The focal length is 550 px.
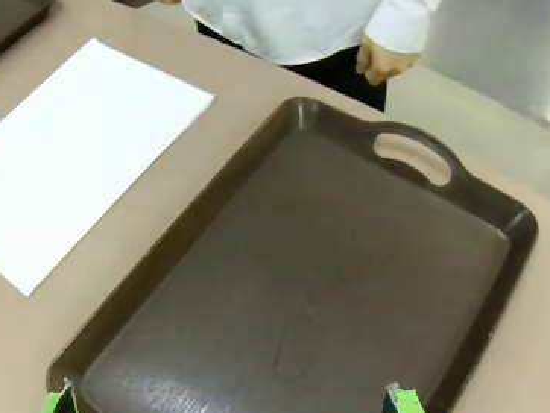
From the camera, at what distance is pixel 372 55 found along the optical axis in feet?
2.473

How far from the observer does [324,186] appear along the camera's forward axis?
20.85 inches

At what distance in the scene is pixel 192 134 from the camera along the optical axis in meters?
0.580

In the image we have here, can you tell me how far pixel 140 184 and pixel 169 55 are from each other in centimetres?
19.6

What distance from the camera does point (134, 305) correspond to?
464 millimetres

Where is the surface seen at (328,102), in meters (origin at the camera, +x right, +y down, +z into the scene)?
(0.060, -0.114, 0.594)

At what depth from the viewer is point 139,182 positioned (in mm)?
549

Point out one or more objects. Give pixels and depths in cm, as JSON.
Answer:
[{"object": "documents", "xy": [72, 157], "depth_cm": 57.2}]

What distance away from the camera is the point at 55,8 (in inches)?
28.79

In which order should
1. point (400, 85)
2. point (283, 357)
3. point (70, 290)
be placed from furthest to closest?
point (400, 85), point (70, 290), point (283, 357)

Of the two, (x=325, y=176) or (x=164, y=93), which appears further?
(x=164, y=93)

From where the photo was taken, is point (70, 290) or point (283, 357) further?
point (70, 290)

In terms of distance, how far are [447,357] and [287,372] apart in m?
0.134

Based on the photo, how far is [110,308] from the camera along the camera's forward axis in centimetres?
44.9

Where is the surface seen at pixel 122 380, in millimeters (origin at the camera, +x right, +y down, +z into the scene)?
(-127, 146, 431)

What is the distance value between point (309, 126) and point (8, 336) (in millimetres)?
365

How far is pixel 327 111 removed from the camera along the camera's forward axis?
0.559 metres

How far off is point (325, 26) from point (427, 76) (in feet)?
4.016
